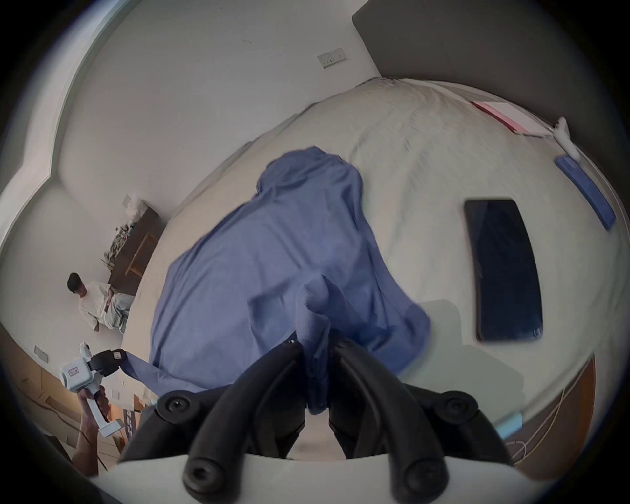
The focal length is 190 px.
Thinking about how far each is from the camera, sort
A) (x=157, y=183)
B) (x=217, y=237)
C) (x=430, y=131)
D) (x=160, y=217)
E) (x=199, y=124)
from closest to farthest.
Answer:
(x=430, y=131), (x=217, y=237), (x=199, y=124), (x=157, y=183), (x=160, y=217)

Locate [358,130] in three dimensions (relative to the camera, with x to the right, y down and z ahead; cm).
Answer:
(11.4, -32.2, 41.6)

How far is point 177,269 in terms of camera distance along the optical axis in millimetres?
510

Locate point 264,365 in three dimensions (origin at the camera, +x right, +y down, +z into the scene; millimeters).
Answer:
(-22, 48, 69)

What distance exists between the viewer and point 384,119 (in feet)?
1.296

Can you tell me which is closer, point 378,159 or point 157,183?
point 378,159

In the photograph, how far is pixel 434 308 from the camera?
0.148 metres

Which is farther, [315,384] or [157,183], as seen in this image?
[157,183]

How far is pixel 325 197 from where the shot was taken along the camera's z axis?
307 millimetres

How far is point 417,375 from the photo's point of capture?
122 millimetres

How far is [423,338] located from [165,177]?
6.208 feet

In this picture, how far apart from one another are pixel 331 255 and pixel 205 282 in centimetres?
29.7

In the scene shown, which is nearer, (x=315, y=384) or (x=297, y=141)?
(x=315, y=384)

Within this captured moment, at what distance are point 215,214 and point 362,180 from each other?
515 millimetres

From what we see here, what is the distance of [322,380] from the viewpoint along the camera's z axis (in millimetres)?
85

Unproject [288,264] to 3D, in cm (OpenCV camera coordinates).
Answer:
(-3.8, 1.6, 26.2)

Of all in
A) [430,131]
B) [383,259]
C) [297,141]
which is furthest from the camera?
[297,141]

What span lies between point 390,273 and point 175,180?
5.858 feet

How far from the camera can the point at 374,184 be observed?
0.273 meters

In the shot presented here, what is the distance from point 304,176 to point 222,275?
262mm

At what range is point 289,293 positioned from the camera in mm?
227

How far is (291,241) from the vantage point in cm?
28.6

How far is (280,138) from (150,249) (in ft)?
4.778
